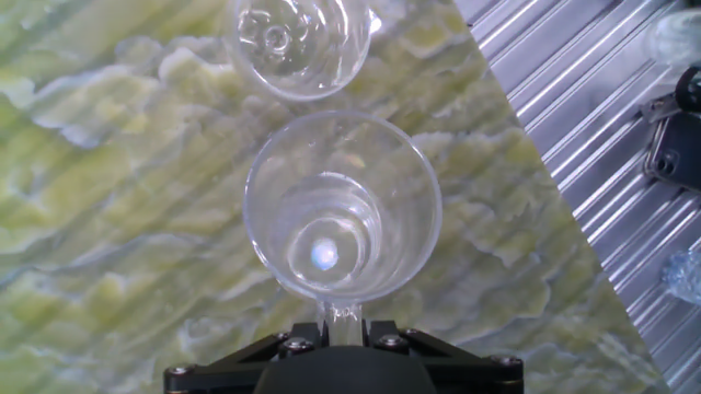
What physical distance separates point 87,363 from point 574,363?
0.52 meters

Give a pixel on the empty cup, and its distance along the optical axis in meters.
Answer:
[298,44], 0.408 meters

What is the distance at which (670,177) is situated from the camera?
0.57m

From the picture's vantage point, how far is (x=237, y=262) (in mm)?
435

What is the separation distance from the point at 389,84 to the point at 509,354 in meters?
0.33

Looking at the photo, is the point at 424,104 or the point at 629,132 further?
the point at 629,132

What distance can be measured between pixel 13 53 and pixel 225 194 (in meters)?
0.18

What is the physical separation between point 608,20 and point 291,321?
438mm

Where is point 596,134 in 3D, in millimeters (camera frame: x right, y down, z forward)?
(260, -63, 533)

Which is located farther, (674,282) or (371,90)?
(674,282)

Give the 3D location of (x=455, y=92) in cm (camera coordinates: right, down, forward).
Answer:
(9.6, -9.5, 46.8)

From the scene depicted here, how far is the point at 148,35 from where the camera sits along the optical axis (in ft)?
1.24

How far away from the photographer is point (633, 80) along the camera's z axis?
1.756 ft

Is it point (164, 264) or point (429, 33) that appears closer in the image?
point (164, 264)

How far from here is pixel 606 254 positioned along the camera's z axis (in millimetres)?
571

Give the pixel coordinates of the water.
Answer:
(323, 255)

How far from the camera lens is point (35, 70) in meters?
0.36

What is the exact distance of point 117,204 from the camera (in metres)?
0.40

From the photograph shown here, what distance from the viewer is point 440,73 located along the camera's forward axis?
1.508 ft
